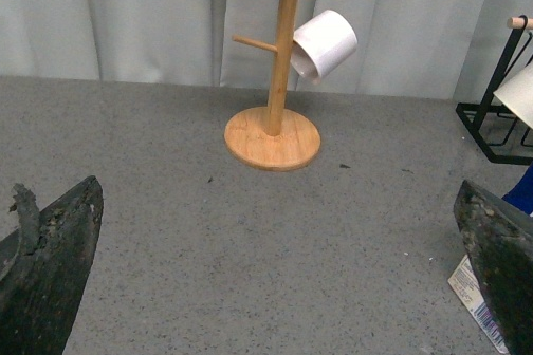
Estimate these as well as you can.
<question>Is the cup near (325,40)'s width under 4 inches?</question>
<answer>Yes.</answer>
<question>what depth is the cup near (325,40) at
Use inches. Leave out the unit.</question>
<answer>19</answer>
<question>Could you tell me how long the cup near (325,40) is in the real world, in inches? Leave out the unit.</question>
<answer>4</answer>
